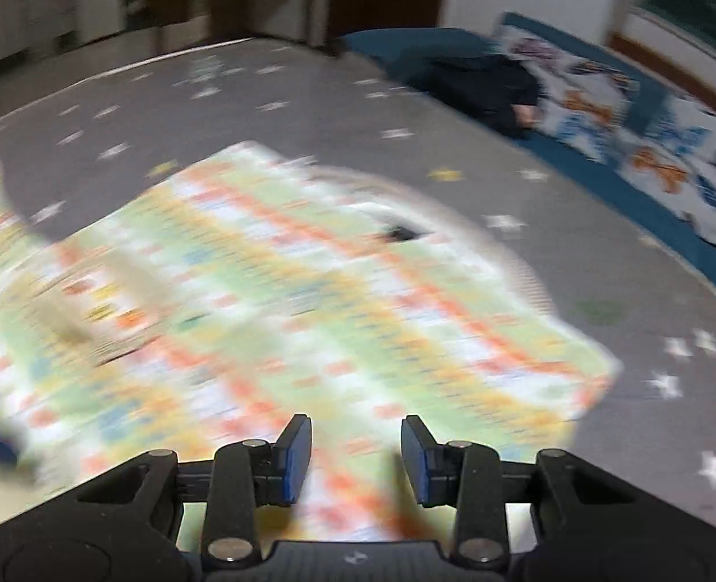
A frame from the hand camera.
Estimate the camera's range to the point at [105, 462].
6 inches

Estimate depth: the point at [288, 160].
14 inches

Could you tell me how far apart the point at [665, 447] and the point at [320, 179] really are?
13 inches

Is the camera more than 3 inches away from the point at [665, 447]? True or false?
true

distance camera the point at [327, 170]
14 inches

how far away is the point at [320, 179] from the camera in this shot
13 inches

